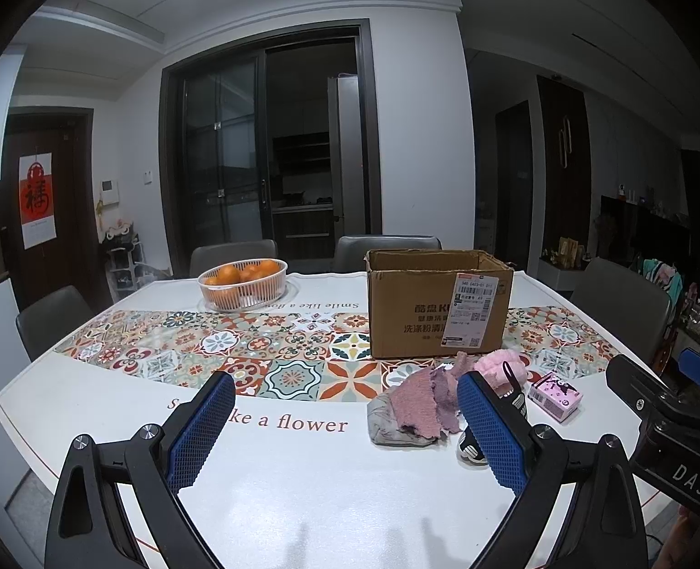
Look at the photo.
<question>Which is farther from the spot the photo was taken from, the knitted cloth at <418, 400> or the point at <500, 172>?</question>
<answer>the point at <500, 172></answer>
<question>Report the point-to-point distance between the knitted cloth at <418, 400> and the point at <500, 172>. Measure in inches.</question>
<answer>149.9 inches</answer>
<question>Is the point at <560, 273> or the tissue pack at <557, 397> the nearer one?</question>
<answer>the tissue pack at <557, 397></answer>
<question>Which of the point at <177, 140> and the point at <354, 412> is the camera farther from?</question>
<answer>the point at <177, 140></answer>
<question>what depth is the point at <231, 279> at
Measure in inches.</question>
<answer>27.5 inches</answer>
<question>Next, the distance between the point at <354, 412> and the tissue pack at <557, 397>. Measure in inches.</question>
<answer>11.1 inches</answer>
<question>How far into the scene is the point at <132, 127>, counting from the camera (inches)?</question>
<answer>57.7 inches</answer>
<question>How far apart are the point at <560, 273> and the point at <231, 279> in real space, point to point (inches)?</question>
<answer>99.9 inches</answer>
